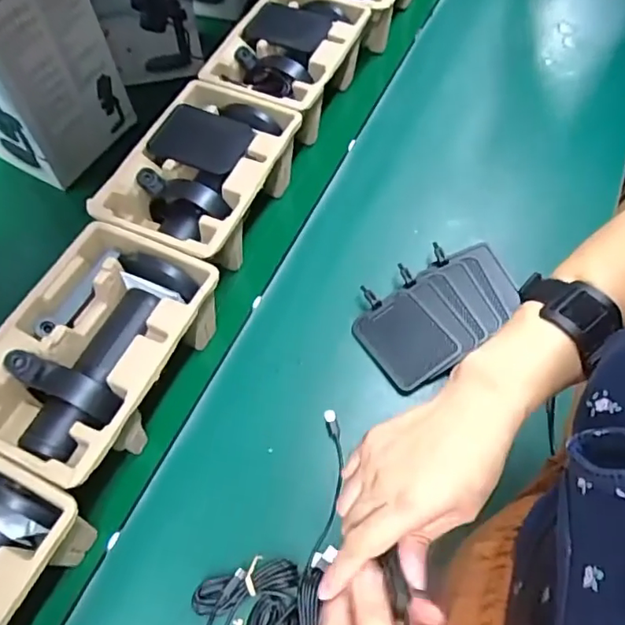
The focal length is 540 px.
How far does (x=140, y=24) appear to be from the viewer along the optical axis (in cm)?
76.6

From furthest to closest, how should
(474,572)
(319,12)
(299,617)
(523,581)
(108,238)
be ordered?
1. (319,12)
2. (108,238)
3. (299,617)
4. (474,572)
5. (523,581)

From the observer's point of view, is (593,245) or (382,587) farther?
(593,245)

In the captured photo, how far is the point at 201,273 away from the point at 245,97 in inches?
10.15

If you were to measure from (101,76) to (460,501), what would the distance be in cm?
65.1

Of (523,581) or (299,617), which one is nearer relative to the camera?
(523,581)

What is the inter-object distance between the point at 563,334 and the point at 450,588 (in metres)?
0.18

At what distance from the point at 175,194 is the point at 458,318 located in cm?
33.1

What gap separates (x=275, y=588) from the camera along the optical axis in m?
0.46

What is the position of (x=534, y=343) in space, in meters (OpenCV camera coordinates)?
(0.134, 0.019, 0.328)

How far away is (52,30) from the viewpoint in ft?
2.05

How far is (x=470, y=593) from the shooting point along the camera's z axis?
1.084 feet

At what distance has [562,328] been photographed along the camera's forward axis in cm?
32.5

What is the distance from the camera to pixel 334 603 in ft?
1.04

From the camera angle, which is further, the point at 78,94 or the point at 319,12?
the point at 319,12

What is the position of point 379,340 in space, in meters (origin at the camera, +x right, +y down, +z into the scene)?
(0.072, 0.030, 0.586)

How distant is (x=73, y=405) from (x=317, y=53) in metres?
0.51

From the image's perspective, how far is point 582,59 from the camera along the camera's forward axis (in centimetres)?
88.5

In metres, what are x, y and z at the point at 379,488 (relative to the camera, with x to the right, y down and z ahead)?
(0.038, 0.102, 0.314)

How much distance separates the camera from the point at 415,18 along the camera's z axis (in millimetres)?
948

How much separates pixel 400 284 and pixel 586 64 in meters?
0.56

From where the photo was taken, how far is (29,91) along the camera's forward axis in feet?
2.01

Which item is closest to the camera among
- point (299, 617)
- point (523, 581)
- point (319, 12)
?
point (523, 581)
